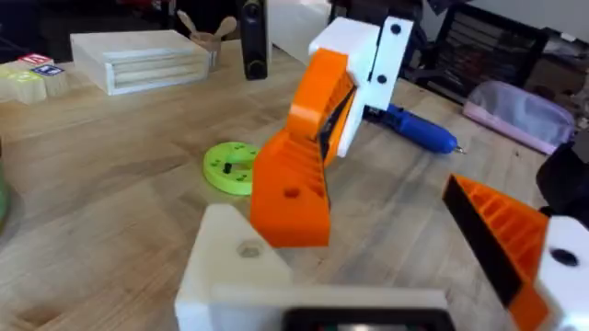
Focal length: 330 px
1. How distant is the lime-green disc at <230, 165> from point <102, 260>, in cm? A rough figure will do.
~17 cm.
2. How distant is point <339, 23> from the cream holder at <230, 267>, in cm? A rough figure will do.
~20 cm.
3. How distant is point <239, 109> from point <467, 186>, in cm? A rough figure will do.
~47 cm.
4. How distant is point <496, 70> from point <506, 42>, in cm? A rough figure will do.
~13 cm.
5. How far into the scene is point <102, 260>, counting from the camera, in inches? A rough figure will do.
~12 in.
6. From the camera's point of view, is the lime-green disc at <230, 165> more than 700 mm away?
No.
